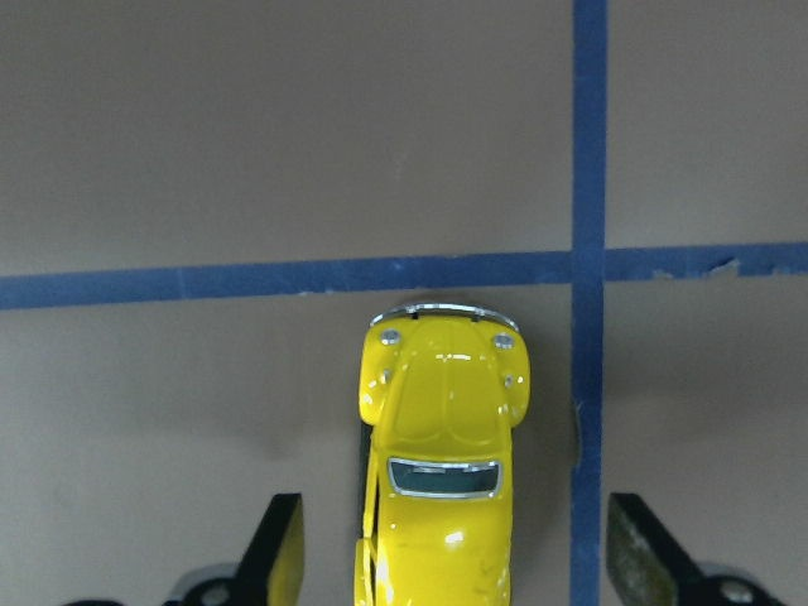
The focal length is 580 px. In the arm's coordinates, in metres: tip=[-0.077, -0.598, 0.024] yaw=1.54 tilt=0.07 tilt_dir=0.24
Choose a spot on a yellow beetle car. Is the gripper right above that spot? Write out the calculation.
Yellow beetle car: at (445, 378)
Going straight down, the gripper lands at: (452, 514)
Error right in the image: about -0.002 m
Error up in the image: about 0.039 m
Image right, in the arm's axes = (cos(yaw), sin(yaw)) = (cos(1.54), sin(1.54)) = (0.031, 1.000)
Image up, in the arm's axes = (-sin(yaw), cos(yaw)) = (-1.000, 0.031)
Move = error right * image right + error up * image up = -0.002 * (0.031, 1.000) + 0.039 * (-1.000, 0.031) = (-0.039, -0.001) m
Goal = tip + move = (-0.077, -0.598) + (-0.039, -0.001) = (-0.116, -0.599) m
Distance to move = sqrt((-0.039)^2 + (-0.001)^2) = 0.039 m
Lined up (within 0.02 m)? 0.039 >= 0.02, so no
